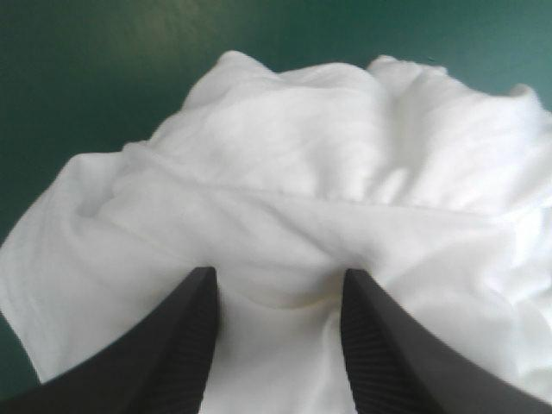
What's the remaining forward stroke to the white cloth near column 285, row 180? Roughly 0.9 cm.
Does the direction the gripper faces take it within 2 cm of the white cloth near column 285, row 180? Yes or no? No.
